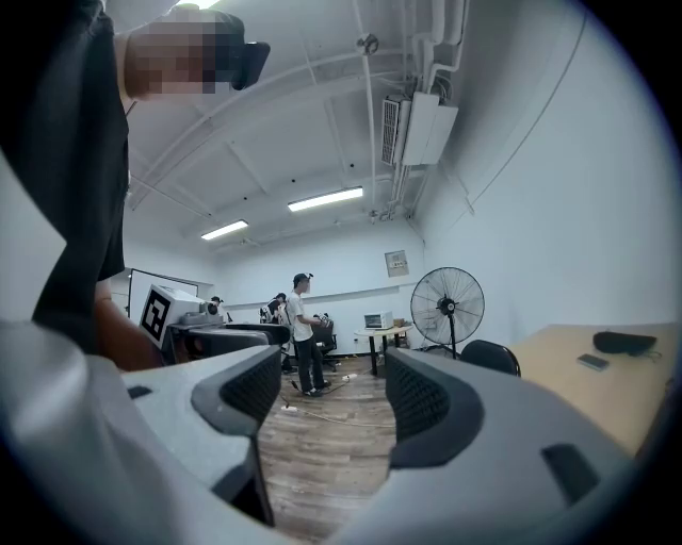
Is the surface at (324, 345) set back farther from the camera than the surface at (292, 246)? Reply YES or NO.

NO

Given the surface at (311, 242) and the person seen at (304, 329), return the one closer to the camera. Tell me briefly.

The person seen at (304, 329), it seems.

